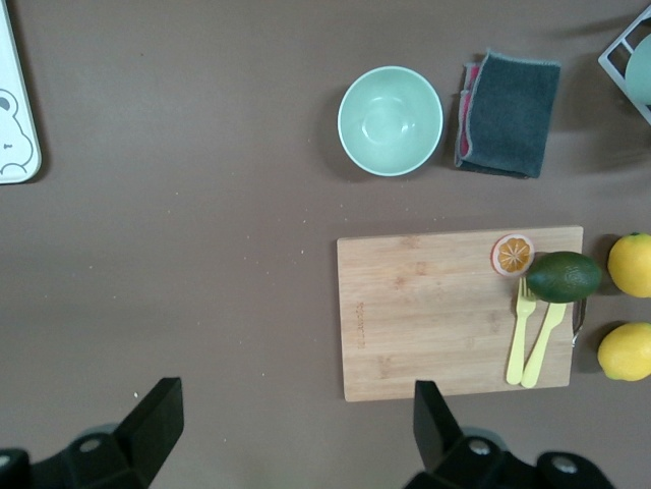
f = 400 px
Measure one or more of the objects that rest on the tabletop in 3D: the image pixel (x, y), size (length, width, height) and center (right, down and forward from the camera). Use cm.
folded dark green towel: [506, 107]; [14.0, 11.4, 3.7]; [22.2, -15.7, 47.9] cm
mint green bowl: [390, 119]; [11.8, 11.5, 5.1]; [7.4, -14.4, 47.2] cm

